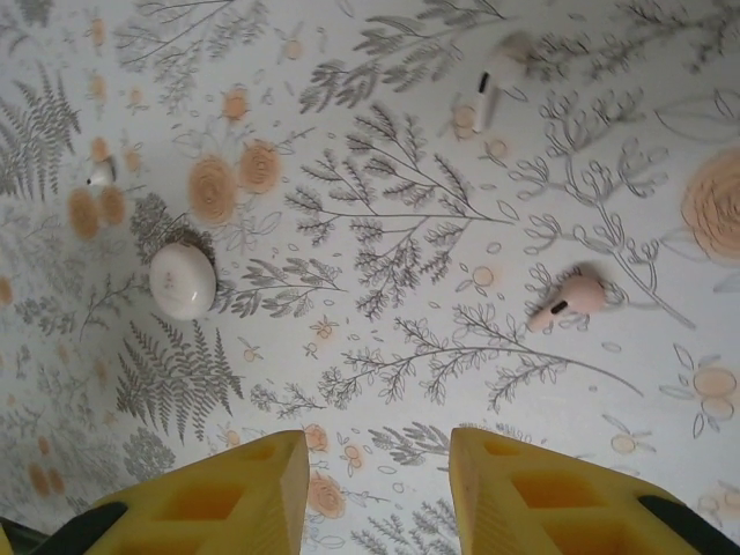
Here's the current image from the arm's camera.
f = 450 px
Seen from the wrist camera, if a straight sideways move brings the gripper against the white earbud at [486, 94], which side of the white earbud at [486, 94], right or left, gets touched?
left

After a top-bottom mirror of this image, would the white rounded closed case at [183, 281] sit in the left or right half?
left

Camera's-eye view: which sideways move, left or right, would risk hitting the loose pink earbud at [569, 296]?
right

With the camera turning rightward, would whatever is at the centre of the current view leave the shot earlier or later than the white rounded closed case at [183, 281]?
later

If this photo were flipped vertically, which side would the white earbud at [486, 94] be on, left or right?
right

